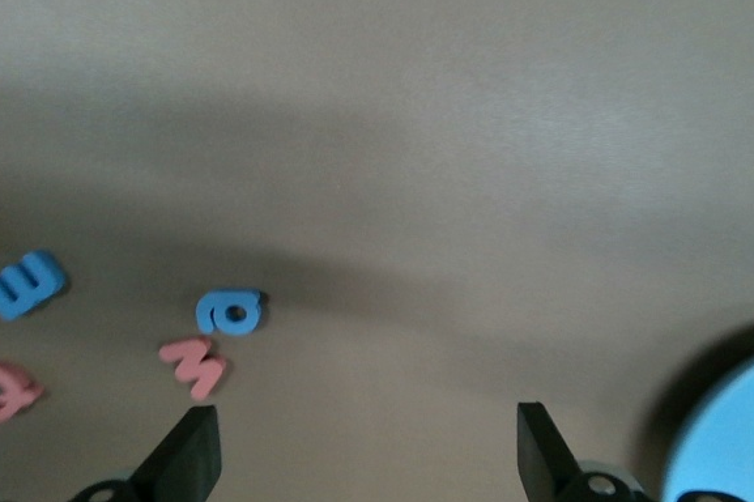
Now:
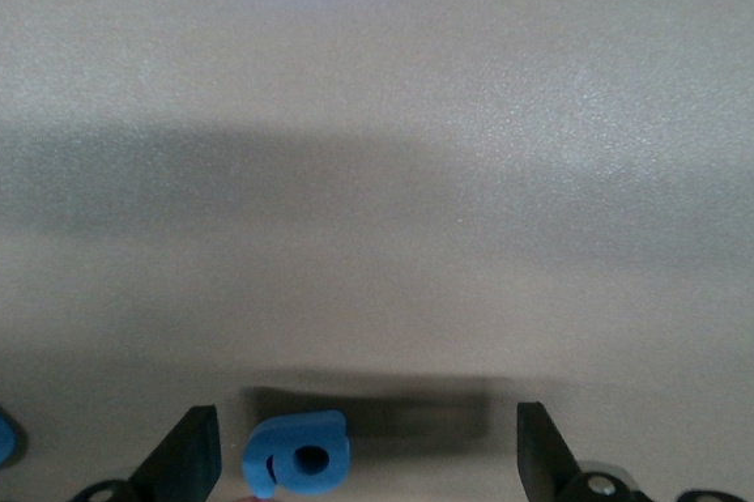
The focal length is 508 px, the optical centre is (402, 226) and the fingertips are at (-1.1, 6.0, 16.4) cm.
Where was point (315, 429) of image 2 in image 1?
[240, 297]
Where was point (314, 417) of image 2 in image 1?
[239, 292]
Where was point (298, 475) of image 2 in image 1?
[228, 322]
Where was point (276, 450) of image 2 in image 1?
[216, 305]
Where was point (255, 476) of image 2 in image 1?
[202, 319]
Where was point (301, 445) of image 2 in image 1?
[230, 304]
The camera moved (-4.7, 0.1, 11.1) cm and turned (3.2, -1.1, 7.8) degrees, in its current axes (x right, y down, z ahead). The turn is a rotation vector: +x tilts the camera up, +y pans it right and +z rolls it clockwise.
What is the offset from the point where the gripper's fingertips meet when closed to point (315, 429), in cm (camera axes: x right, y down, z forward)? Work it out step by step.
Same point in image 1: (240, 297)
Lens distortion: small
Without the rotation = (240, 297) rotated by (-3.2, 1.1, -7.8) degrees = (262, 346)
Disparity in y = 346 − 429 = -83 px
Pixels from centre = 346 − 226 = 120 px
Depth = (focal length × move down − pixels from centre × move ahead) / disparity = (508 × 0.1 − 120 × 11.1) / (-83) = (50.8 − 1332) / (-83) = -1281.2 / (-83) = 15.4 cm
Right of the camera = (x − centre x) × depth / focal length = (315 − 402) × 15.4 / 508 = -2.6 cm
Down from the camera = (y − centre y) × depth / focal length = (429 − 226) × 15.4 / 508 = 6.2 cm
From the fingertips = (right, down, depth) − fingertips = (-2.6, 6.2, 15.4) − (-1.1, 6.0, 16.4) = (-1.5, 0.2, -1.0) cm
Between the fingers? yes
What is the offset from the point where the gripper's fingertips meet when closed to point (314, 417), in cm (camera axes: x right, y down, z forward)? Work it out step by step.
Same point in image 1: (239, 292)
Lens distortion: small
Without the rotation = (239, 292) rotated by (-3.2, 1.1, -7.8) degrees = (261, 342)
Disparity in y = 342 − 417 = -75 px
Pixels from centre = 342 − 226 = 116 px
Depth = (focal length × move down − pixels from centre × move ahead) / disparity = (508 × 0.1 − 116 × 11.1) / (-75) = (50.8 − 1287.6) / (-75) = -1236.8 / (-75) = 16.5 cm
Right of the camera = (x − centre x) × depth / focal length = (314 − 402) × 16.5 / 508 = -2.9 cm
Down from the camera = (y − centre y) × depth / focal length = (417 − 226) × 16.5 / 508 = 6.2 cm
From the fingertips = (right, down, depth) − fingertips = (-2.9, 6.2, 16.5) − (-1.1, 6.0, 16.4) = (-1.8, 0.2, 0.1) cm
Between the fingers? yes
